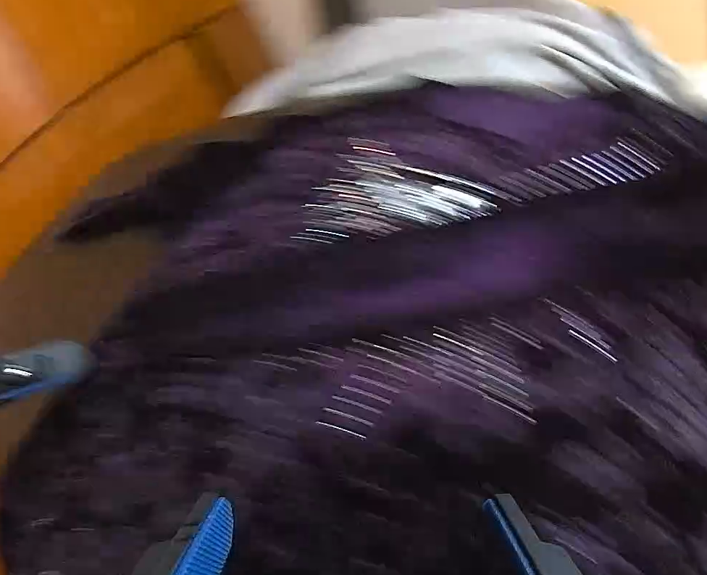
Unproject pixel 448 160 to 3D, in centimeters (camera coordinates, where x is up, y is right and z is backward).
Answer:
(7.7, 5.6, -25.6)

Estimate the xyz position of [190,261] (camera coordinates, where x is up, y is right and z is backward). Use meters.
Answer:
(0.021, -0.112, -0.296)

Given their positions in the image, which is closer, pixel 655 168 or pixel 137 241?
pixel 655 168

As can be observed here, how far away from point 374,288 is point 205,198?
20.3 cm

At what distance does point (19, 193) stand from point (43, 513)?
2.897ft

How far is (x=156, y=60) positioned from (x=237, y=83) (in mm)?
258

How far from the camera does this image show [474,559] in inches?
4.49

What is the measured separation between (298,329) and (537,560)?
15.2 cm

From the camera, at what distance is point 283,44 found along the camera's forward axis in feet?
4.28

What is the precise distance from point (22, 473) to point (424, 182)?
0.31 metres

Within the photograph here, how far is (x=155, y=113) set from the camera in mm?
1000

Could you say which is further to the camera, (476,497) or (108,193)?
(108,193)

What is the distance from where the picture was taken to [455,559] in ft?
0.38

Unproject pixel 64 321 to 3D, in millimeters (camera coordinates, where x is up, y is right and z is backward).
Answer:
(-18, -258, -340)

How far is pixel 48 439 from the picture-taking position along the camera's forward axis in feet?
0.75

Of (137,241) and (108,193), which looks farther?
(108,193)

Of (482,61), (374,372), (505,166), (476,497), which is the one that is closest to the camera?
(476,497)

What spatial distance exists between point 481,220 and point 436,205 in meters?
0.03

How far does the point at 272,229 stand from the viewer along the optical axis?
27.4 centimetres

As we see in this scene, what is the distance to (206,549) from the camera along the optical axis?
8.3 centimetres

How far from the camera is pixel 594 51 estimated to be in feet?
1.66

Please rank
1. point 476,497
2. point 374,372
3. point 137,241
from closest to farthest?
point 476,497 < point 374,372 < point 137,241

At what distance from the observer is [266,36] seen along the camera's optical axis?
124.5 centimetres
